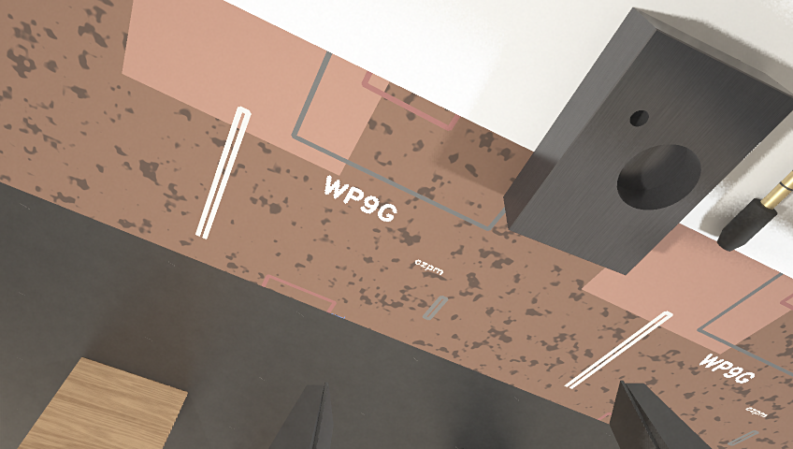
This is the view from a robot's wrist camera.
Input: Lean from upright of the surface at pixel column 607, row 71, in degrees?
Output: 0 deg
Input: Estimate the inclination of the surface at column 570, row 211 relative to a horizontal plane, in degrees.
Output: 0 deg
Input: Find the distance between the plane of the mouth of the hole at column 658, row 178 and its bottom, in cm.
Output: 1.6 cm
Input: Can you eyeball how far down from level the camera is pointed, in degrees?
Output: 52 deg
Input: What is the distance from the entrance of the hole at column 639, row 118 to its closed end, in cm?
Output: 0.8 cm
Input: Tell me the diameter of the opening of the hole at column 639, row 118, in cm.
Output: 0.7 cm
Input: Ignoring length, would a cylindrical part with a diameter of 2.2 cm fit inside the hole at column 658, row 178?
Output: yes
